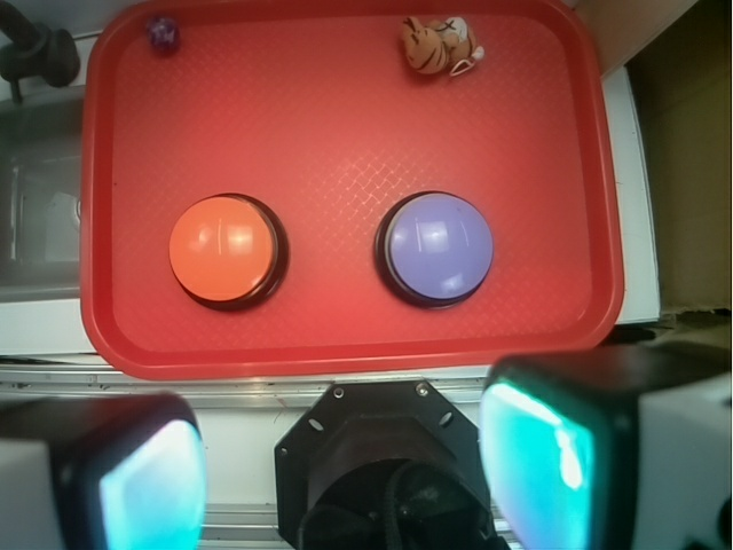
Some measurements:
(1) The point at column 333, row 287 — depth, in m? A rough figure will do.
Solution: 0.29 m
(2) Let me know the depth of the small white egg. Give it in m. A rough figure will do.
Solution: No small white egg in this image
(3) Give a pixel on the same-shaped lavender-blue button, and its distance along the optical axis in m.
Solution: column 436, row 243, 0.26 m
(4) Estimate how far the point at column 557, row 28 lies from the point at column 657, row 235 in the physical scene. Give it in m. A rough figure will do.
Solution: 0.20 m
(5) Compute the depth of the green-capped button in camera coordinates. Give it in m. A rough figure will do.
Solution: Green-capped button not visible
